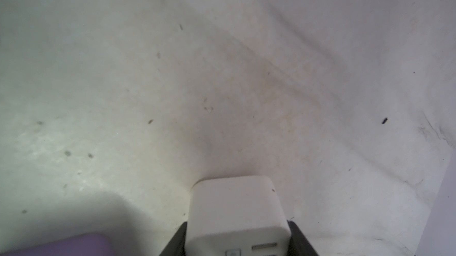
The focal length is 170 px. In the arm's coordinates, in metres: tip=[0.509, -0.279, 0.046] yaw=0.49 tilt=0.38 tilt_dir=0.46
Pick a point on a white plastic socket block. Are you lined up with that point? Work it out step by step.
White plastic socket block: at (234, 206)
Spot straight below the gripper: (240, 231)
Gap right in the picture ~ -0.003 m
Gap up in the picture ~ 0.021 m
Picture right, in the arm's axes = (cos(yaw), sin(yaw)) = (cos(0.49), sin(0.49)) = (0.882, 0.471)
Picture up, in the arm's axes = (-sin(yaw), cos(yaw)) = (-0.471, 0.882)
Move = gap right * picture right + gap up * picture up = -0.003 * (0.882, 0.471) + 0.021 * (-0.471, 0.882) = (-0.013, 0.017) m
Goal = tip + move = (0.509, -0.279) + (-0.013, 0.017) = (0.496, -0.262) m
Length of the move = sqrt((-0.013)**2 + 0.017**2) = 0.021 m
Lined up (within 0.02 m)? 0.021 >= 0.02, so no
